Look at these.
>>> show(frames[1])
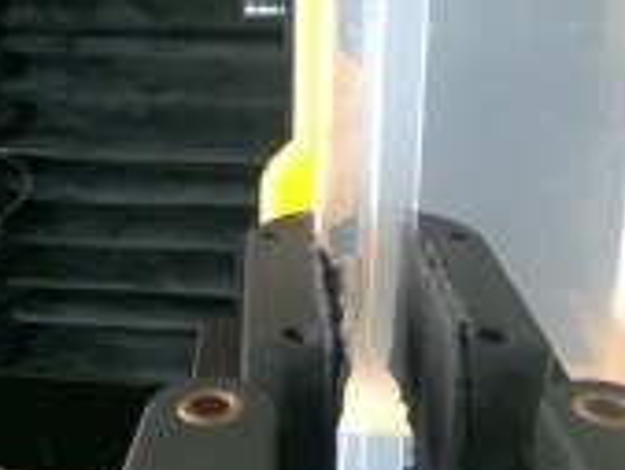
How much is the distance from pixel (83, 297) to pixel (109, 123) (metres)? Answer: 0.48 m
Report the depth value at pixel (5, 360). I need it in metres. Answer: 2.21 m
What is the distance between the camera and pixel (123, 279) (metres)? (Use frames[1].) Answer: 2.13 m
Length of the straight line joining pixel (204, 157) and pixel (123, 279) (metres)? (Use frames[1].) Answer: 0.40 m
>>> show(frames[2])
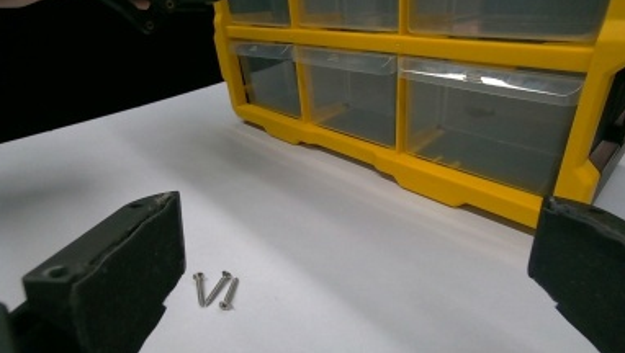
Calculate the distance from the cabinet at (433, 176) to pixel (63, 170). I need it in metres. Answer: 0.40 m
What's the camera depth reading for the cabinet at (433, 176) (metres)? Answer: 0.27 m
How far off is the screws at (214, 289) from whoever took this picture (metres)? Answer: 0.22 m
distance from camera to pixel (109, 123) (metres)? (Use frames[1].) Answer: 2.04 m
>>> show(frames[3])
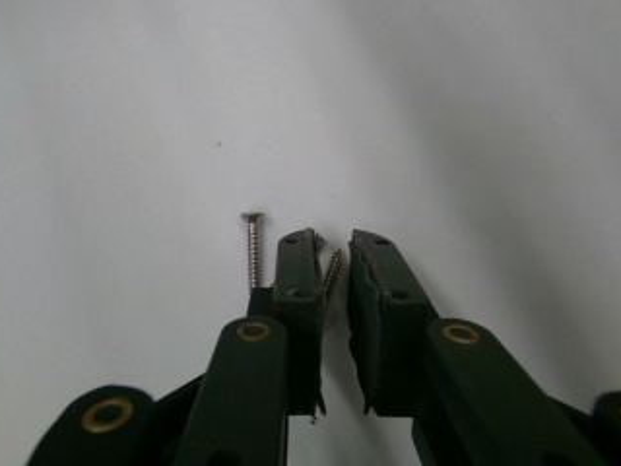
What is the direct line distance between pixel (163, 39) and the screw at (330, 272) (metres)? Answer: 0.10 m
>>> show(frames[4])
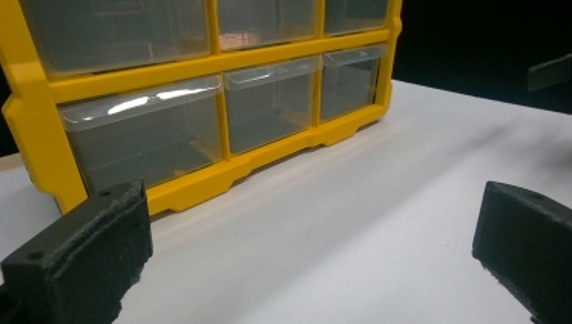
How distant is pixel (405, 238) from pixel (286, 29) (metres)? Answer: 0.21 m
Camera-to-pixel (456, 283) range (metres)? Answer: 0.22 m
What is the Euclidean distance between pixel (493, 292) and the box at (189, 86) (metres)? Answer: 0.26 m
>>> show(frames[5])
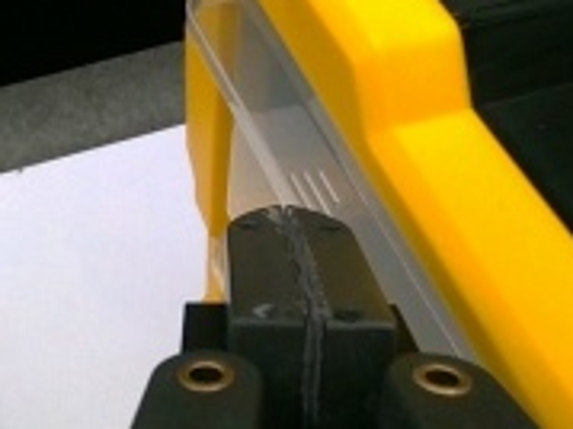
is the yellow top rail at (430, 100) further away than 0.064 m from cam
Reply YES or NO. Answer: YES
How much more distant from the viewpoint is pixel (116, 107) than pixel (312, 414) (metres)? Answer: 1.16 m
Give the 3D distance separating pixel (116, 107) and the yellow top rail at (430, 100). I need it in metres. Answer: 1.20 m
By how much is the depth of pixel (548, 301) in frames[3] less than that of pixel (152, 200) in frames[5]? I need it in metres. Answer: 0.35 m
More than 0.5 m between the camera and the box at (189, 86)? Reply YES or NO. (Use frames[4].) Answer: NO
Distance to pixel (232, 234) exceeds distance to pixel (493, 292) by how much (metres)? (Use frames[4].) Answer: 0.05 m
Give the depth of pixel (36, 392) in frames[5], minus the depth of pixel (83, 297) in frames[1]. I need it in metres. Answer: -1.79 m
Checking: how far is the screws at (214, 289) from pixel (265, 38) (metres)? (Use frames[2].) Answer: 0.26 m
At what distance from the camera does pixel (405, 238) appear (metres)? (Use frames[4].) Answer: 0.26 m
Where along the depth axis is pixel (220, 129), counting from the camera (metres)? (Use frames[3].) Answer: 0.13 m
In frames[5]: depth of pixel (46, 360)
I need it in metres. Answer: 0.39 m
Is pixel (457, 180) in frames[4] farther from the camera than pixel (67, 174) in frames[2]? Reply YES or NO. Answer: NO
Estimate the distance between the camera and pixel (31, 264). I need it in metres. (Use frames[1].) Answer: 2.14 m
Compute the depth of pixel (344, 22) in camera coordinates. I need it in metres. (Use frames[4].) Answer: 0.36 m
